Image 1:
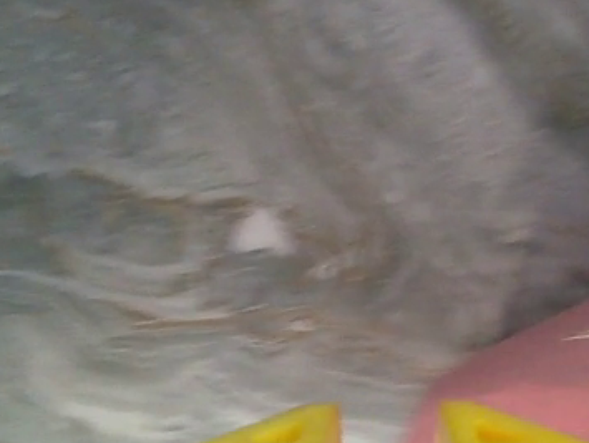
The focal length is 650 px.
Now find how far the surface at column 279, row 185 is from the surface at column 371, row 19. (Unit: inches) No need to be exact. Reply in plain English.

approx 3 in

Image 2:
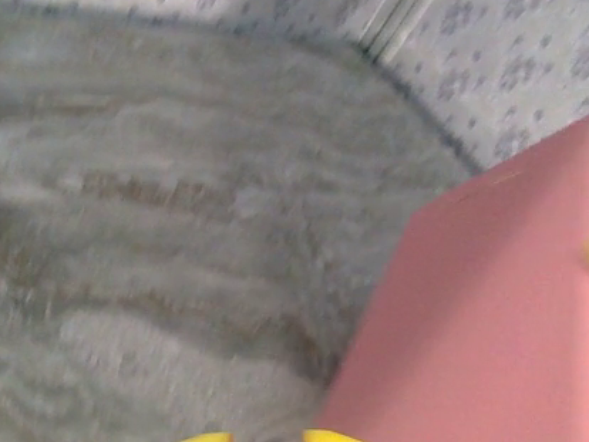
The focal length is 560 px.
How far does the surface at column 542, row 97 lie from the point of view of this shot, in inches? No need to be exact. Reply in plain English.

28 in.

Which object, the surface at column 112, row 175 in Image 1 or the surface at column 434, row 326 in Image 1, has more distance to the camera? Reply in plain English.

the surface at column 434, row 326 in Image 1

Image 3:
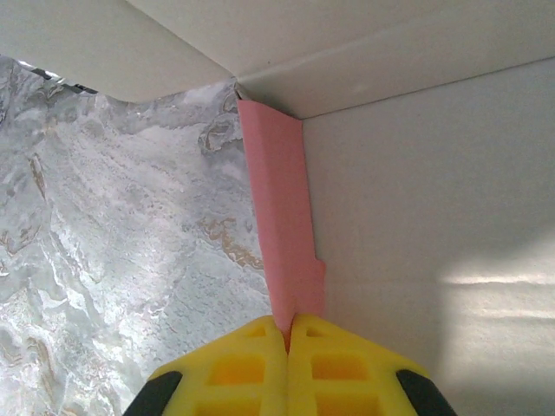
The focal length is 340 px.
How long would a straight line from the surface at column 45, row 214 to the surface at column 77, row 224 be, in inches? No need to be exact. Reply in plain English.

Approximately 2 in.

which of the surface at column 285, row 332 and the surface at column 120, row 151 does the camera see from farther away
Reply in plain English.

The surface at column 120, row 151, it's more distant.

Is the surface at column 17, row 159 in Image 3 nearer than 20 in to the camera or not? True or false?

true

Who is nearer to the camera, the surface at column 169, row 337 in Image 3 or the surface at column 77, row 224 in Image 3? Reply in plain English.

The surface at column 169, row 337 in Image 3, it seems.

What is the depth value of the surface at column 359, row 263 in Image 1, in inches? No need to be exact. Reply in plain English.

Approximately 10 in.

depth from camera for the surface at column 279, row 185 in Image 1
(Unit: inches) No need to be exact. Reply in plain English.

It's roughly 10 in from the lens.

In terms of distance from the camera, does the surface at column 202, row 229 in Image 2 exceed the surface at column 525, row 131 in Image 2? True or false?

false

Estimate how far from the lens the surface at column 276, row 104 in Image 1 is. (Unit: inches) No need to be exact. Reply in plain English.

Roughly 10 in.

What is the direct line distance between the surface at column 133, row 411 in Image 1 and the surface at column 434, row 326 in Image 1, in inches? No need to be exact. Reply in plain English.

Looks like 5 in.

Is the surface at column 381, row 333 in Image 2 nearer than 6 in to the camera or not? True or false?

false

